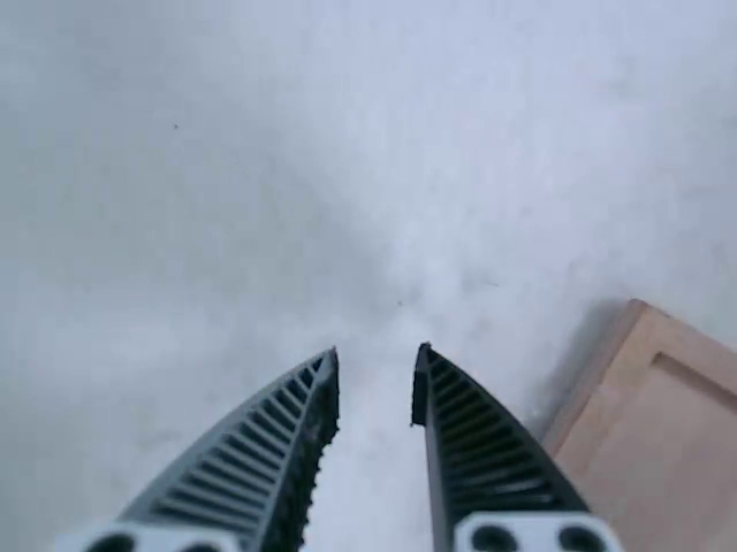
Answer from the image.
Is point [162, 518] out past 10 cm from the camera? Nope
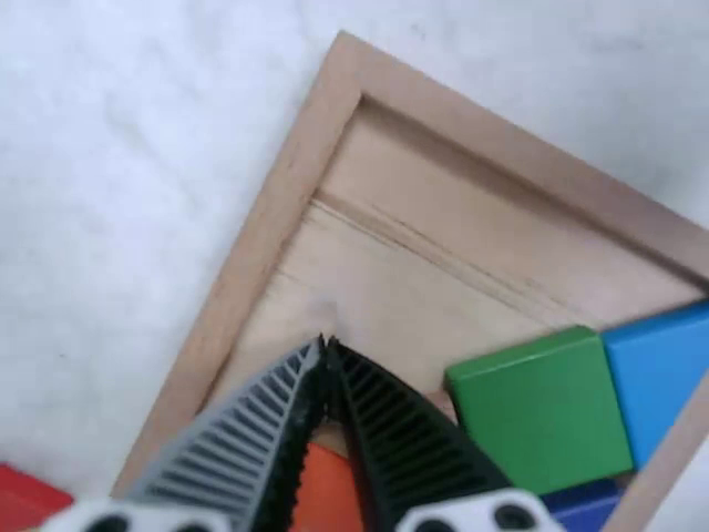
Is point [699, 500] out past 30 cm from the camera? Nope
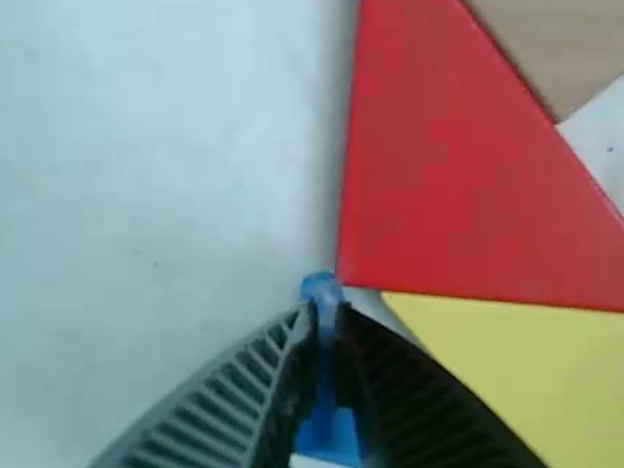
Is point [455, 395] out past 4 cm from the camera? Yep
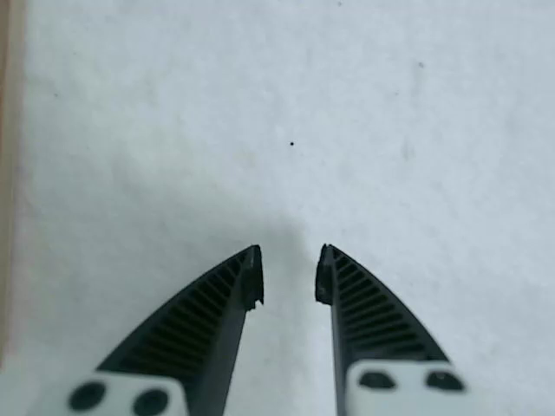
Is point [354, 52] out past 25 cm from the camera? Nope
